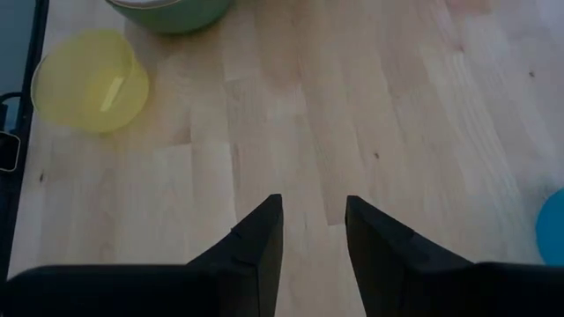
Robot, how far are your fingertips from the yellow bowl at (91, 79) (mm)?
356
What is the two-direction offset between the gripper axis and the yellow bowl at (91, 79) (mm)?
left 244, up 26
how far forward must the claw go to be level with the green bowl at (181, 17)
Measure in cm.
23.7
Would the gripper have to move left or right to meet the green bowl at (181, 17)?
left
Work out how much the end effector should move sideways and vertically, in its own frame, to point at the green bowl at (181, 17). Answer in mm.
left 119, up 91
